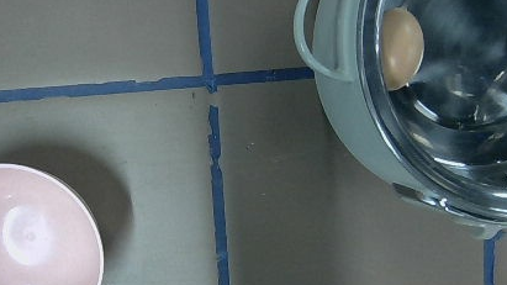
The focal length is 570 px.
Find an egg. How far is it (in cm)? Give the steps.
Location: (401, 31)
Endpoints: (402, 8), (402, 86)
Apparent size = 86 - 8 = 78 px
Physical size ≈ 5.7 cm
Depth = focal length * physical size / apparent size = 570 * 5.7 / 78 = 41.7 cm
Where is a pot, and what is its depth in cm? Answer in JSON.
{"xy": [475, 141], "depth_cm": 45.4}
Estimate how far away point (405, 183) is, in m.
0.397
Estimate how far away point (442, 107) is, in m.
0.458
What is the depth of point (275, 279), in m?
0.515
